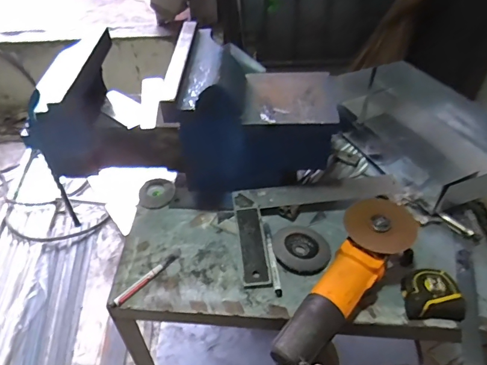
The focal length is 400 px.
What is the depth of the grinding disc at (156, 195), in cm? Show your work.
Edge pixels: (138, 193), (174, 193)
Actual span parallel to the image plane ≈ 7.2 cm
Span in the image = 174 - 138 = 36 px
Distance from the camera = focal length * actual span / span in the image = 400 * 7.2 / 36 = 80.0 cm
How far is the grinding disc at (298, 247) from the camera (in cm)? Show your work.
Edge pixels: (273, 250), (330, 250)
Actual span parallel to the image plane ≈ 9.7 cm
Span in the image = 330 - 273 = 57 px
Distance from the camera = focal length * actual span / span in the image = 400 * 9.7 / 57 = 68.1 cm
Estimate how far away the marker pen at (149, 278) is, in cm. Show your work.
Edge pixels: (113, 305), (179, 252)
Actual span parallel to the image plane ≈ 14.1 cm
Span in the image = sqrt((179 - 113)^2 + (305 - 252)^2) = 85 px
Distance from the camera = focal length * actual span / span in the image = 400 * 14.1 / 85 = 66.4 cm
